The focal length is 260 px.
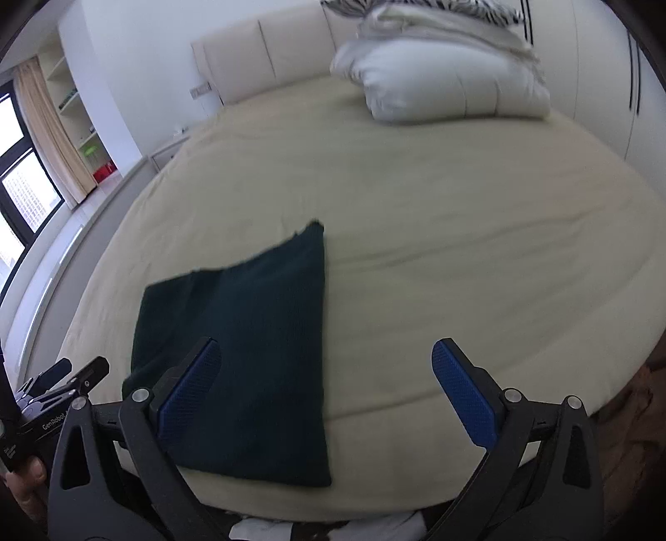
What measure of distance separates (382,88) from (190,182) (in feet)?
1.759

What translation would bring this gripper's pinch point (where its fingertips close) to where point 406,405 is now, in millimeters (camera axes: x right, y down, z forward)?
(67, 81, 60)

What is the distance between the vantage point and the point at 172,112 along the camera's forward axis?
59.39 inches

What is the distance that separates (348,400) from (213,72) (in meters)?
1.934

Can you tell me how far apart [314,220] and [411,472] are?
0.330 metres

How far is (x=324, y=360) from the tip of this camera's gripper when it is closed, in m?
0.117

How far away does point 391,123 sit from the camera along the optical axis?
0.570 meters

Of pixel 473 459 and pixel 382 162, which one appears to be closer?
pixel 473 459

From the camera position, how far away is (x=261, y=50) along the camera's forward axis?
1164 millimetres

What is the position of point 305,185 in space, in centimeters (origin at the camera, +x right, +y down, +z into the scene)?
(-3.8, -14.5, 44.4)

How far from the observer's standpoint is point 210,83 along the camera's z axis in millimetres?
1315

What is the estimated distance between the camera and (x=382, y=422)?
183mm

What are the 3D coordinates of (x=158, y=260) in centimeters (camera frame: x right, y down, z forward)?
(-31.1, -1.1, 40.5)

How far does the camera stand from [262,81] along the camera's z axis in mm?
1329

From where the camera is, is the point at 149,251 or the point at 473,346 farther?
the point at 149,251

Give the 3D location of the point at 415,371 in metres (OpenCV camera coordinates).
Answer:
(0.079, 0.093, 0.208)

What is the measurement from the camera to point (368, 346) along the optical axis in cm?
23.4

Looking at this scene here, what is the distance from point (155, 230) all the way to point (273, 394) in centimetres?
47.8

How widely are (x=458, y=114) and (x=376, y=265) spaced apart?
1.534 feet

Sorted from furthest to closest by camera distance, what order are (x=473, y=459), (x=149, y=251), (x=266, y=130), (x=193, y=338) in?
(x=266, y=130) → (x=149, y=251) → (x=193, y=338) → (x=473, y=459)

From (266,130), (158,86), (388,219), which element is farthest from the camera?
(158,86)

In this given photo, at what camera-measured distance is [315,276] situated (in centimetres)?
29.9

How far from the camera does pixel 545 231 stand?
264 mm

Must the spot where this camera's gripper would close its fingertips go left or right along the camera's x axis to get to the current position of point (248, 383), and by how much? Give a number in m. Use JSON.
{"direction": "left", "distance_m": 0.078}

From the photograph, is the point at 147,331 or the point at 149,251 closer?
the point at 147,331

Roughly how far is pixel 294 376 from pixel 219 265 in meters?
0.208

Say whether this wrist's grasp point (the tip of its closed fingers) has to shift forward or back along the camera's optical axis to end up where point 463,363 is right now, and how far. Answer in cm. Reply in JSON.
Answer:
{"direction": "back", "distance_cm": 4.2}
